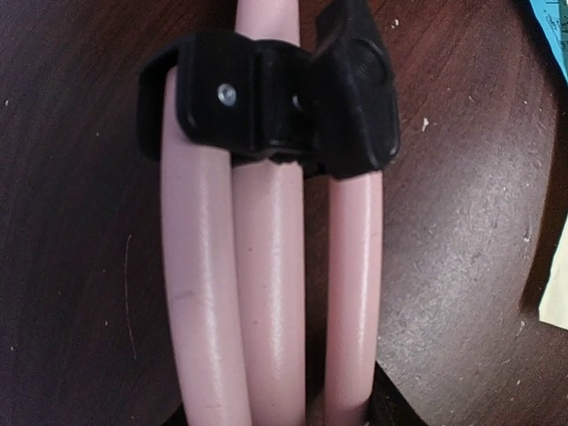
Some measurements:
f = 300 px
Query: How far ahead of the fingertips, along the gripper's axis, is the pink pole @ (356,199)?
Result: ~6 millimeters
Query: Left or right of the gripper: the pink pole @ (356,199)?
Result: Right
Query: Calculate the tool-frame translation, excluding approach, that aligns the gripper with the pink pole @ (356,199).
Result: 15 millimeters to the right; 61 millimeters up
